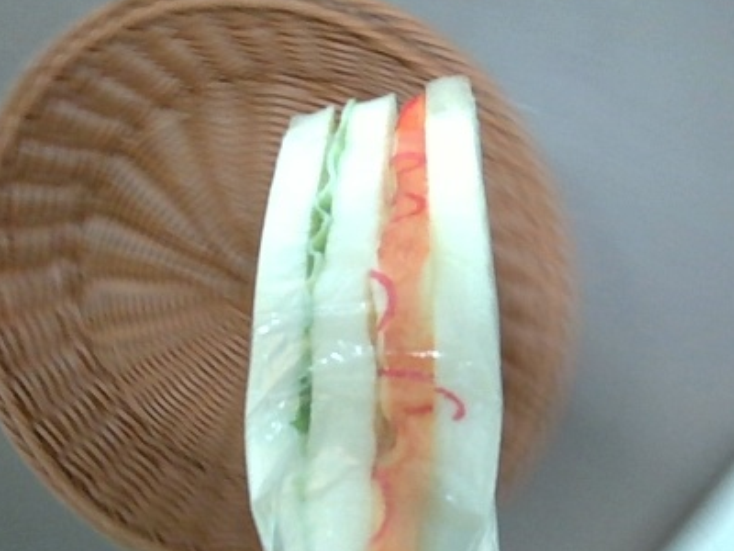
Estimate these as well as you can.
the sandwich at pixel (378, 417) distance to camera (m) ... 0.123
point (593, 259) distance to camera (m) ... 0.365
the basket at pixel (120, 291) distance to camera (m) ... 0.391
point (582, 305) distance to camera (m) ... 0.369
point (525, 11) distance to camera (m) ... 0.356
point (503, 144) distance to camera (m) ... 0.308
